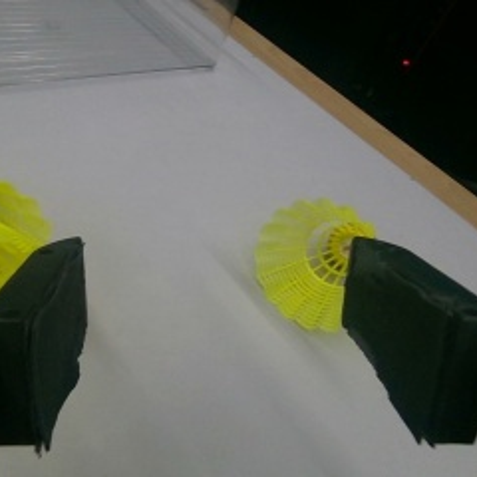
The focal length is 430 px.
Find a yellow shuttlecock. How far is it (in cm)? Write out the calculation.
Position in the image: (311, 229)
Edge pixels: (287, 317), (329, 201)
Span in the image = sqrt((329 - 287)^2 + (317 - 201)^2) = 123 px
Physical span: about 6.3 cm
Distance from the camera = focal length * physical span / span in the image = 430 * 6.3 / 123 = 22.0 cm
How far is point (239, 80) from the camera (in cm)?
39.3
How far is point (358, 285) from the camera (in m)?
0.09
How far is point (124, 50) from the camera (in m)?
0.37
